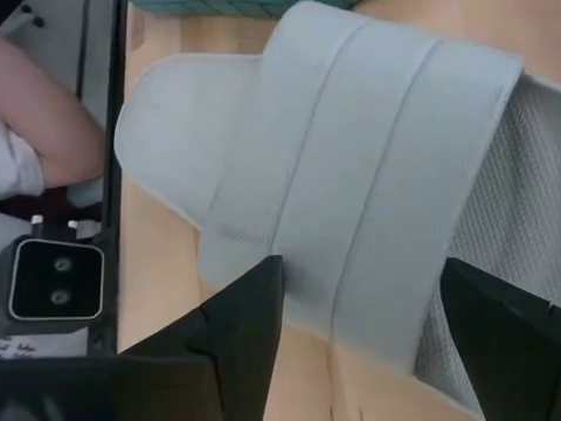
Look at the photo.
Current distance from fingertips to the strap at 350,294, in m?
0.015 m
